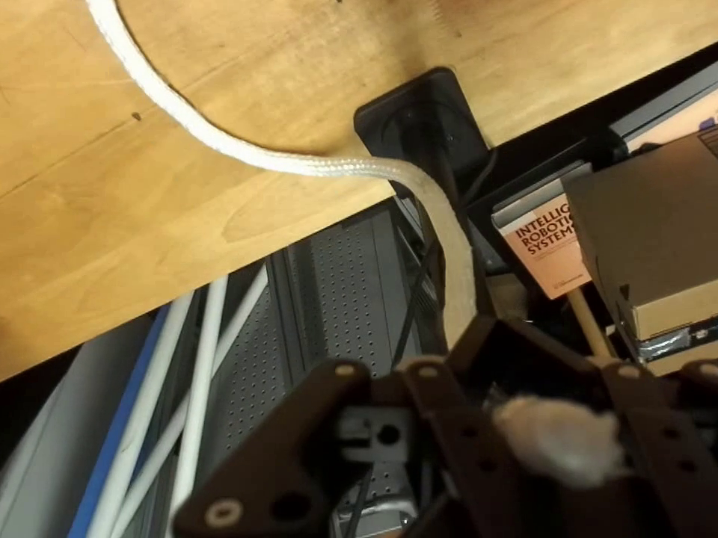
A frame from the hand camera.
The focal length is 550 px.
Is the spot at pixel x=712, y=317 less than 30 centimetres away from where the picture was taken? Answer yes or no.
no
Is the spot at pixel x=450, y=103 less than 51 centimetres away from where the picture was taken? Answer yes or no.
yes
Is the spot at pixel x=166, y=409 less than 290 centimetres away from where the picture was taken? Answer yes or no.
yes
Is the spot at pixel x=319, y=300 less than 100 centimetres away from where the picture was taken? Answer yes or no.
no
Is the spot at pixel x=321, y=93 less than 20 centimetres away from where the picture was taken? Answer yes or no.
no
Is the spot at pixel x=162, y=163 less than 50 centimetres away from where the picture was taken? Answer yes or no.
yes
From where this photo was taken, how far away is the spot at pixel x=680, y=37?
35.6 centimetres
